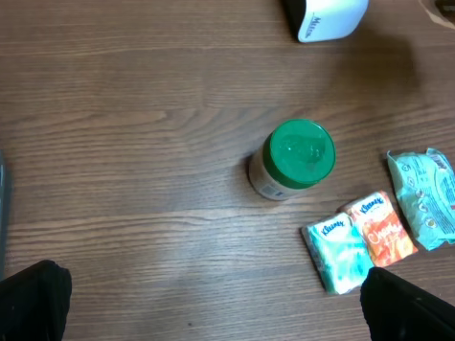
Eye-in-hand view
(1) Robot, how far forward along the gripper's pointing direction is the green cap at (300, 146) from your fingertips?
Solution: 7.9 in.
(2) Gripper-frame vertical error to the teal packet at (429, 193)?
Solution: The gripper should go 4.4 in down.
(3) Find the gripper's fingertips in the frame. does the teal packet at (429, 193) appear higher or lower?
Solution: The teal packet at (429, 193) is higher in the frame.
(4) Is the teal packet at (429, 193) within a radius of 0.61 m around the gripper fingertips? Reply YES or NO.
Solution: YES.
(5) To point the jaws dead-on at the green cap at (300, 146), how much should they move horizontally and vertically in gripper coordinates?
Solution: It's 3.2 in to the right and 1.4 in down in the gripper's frame.
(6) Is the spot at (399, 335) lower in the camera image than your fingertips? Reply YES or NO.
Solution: YES.
